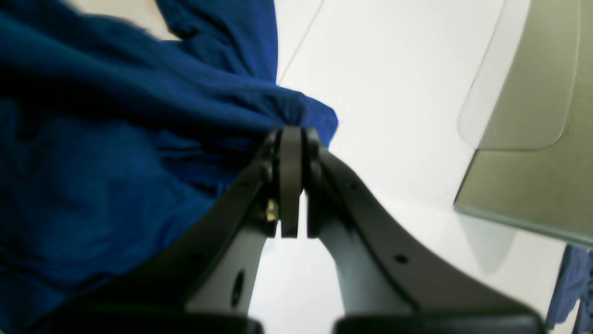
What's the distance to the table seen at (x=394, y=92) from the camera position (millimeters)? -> 339 millimeters
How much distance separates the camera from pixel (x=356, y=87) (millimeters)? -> 317 millimeters
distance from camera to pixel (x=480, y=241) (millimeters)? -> 434 millimeters
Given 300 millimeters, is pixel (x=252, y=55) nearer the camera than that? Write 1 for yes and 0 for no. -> 1
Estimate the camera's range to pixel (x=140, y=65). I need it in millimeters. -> 196 millimeters
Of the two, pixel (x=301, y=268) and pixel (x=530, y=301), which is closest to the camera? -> pixel (x=301, y=268)
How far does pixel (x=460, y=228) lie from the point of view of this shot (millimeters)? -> 412 millimeters
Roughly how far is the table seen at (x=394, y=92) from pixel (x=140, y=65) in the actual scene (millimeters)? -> 290 millimeters
